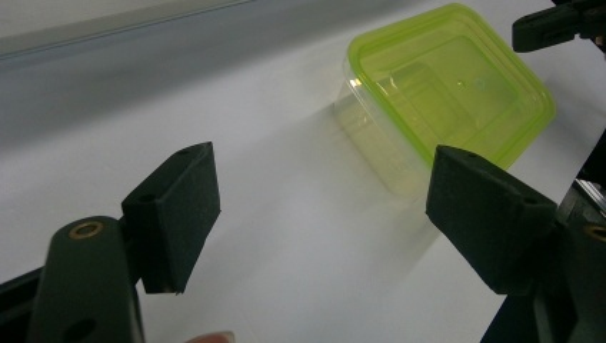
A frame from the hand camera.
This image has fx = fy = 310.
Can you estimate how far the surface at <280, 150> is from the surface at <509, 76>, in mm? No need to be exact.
186 mm
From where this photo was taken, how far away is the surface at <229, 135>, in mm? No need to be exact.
179 mm
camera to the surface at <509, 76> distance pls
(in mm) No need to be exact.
233 mm
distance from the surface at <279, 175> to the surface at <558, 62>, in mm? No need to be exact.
409 mm
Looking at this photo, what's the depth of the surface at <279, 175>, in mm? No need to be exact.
180 mm
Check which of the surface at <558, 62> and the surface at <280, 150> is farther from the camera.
the surface at <558, 62>
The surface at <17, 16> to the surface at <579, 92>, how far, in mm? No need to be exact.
518 mm
